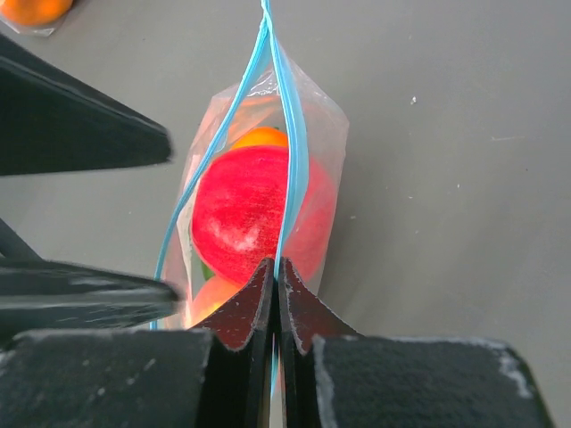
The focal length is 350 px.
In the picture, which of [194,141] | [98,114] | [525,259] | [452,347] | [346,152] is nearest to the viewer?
[452,347]

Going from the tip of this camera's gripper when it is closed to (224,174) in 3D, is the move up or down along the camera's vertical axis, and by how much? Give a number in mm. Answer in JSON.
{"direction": "up", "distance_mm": 42}

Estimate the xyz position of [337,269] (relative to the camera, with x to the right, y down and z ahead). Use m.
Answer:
(0.040, 0.040, 0.267)

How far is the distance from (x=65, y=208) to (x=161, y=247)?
128mm

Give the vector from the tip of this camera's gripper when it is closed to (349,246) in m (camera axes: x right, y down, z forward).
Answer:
(0.053, 0.002, 0.119)

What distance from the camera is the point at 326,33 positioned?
31.5 cm

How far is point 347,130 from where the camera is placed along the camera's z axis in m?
0.289

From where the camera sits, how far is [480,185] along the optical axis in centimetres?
25.1

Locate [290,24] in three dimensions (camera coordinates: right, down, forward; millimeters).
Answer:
(5, -182, 329)

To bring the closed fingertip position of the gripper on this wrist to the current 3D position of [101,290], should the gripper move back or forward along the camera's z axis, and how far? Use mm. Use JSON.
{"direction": "back", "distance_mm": 75}

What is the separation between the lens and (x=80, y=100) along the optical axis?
0.310ft

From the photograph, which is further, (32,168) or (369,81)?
(369,81)

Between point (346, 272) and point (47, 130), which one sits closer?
point (47, 130)

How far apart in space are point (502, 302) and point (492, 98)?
151 mm

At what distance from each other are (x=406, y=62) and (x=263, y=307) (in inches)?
10.59

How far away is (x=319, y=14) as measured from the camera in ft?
1.056

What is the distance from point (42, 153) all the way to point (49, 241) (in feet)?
0.986

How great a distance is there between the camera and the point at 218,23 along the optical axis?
13.92 inches

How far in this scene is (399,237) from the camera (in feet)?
0.850

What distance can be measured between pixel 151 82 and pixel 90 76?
0.087 metres

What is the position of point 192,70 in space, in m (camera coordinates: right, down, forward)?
(-0.094, -0.147, 0.349)

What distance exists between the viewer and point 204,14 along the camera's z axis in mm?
362

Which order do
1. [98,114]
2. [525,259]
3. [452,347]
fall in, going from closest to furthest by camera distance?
[452,347] → [98,114] → [525,259]

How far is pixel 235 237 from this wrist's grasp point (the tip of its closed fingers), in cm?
3.3

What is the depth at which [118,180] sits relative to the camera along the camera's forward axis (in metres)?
0.345

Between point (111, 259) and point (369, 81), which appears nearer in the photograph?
point (369, 81)

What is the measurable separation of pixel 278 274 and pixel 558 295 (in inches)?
8.16
